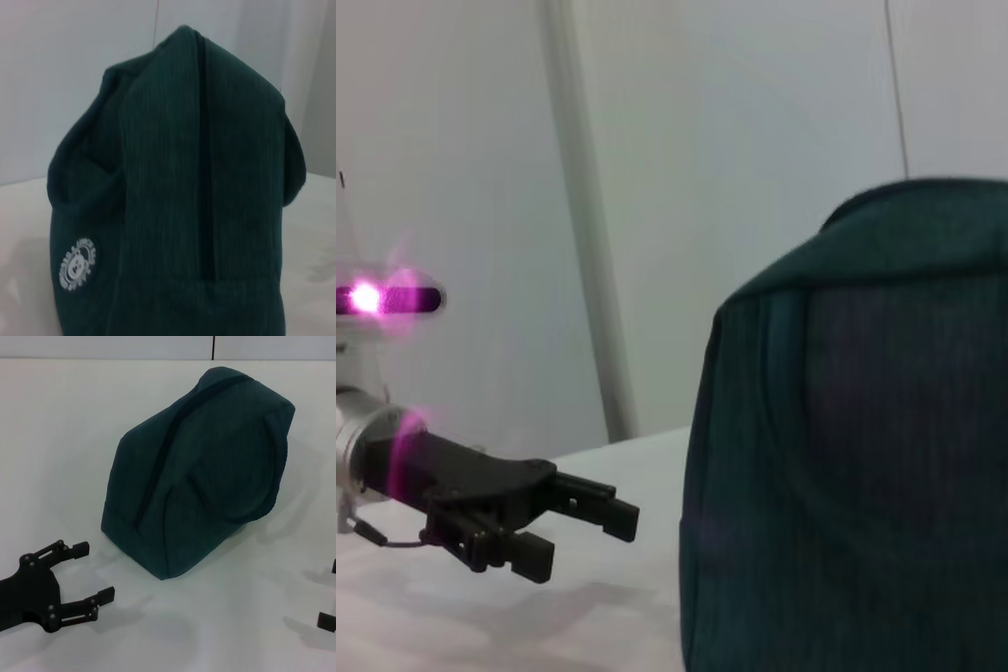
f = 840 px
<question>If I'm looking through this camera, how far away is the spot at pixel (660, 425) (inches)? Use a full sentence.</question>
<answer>From the look of it, the spot at pixel (660, 425) is 50.2 inches from the camera.</answer>
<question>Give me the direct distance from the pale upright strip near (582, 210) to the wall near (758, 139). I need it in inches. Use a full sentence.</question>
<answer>The wall near (758, 139) lies at a distance from the pale upright strip near (582, 210) of about 19.5 inches.</answer>
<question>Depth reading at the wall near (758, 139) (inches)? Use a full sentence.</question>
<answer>The camera's distance to the wall near (758, 139) comes out to 35.6 inches.</answer>
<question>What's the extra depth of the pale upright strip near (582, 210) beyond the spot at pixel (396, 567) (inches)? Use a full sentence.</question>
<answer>The extra depth of the pale upright strip near (582, 210) over the spot at pixel (396, 567) is 29.7 inches.</answer>
